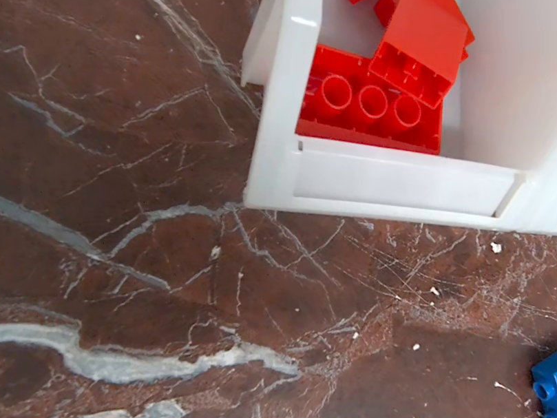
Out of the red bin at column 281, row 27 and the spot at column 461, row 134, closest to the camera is the red bin at column 281, row 27.
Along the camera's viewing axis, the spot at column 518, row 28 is 18.7 cm out.
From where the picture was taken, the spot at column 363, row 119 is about 18.7 cm away.
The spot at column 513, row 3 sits 19.1 cm from the camera.
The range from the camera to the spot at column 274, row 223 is 19.4 cm.
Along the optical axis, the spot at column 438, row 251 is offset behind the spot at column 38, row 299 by 4.0 cm.
